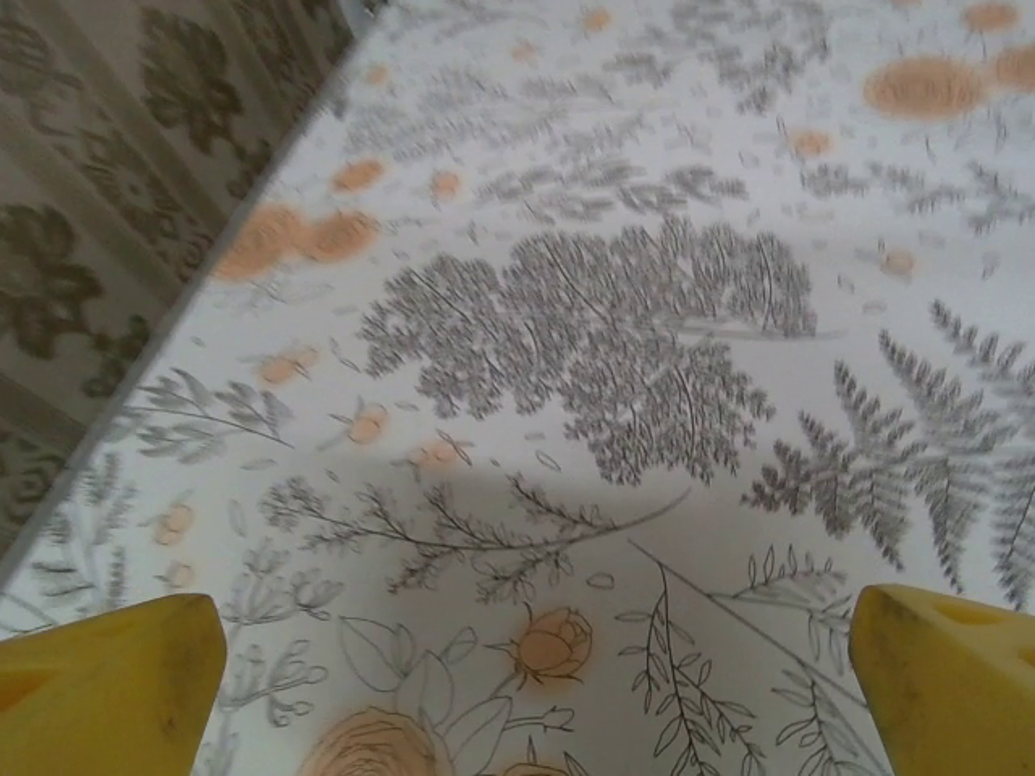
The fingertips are 72 mm off the table.
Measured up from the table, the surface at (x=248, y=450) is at 0 mm.
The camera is 168 mm above the table.
